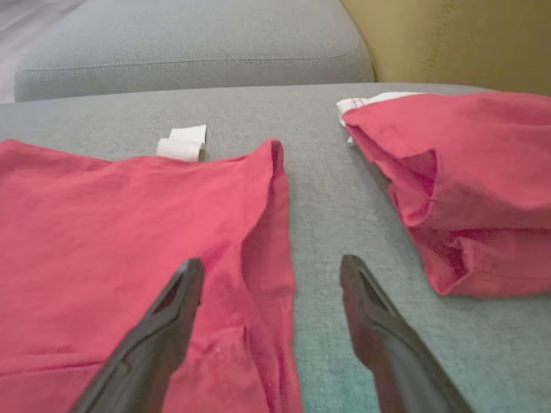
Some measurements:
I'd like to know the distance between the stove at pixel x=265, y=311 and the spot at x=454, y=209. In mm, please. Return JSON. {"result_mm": null}
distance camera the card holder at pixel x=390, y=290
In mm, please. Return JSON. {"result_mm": null}
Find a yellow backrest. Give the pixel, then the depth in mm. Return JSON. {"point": [514, 20], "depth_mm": 399}
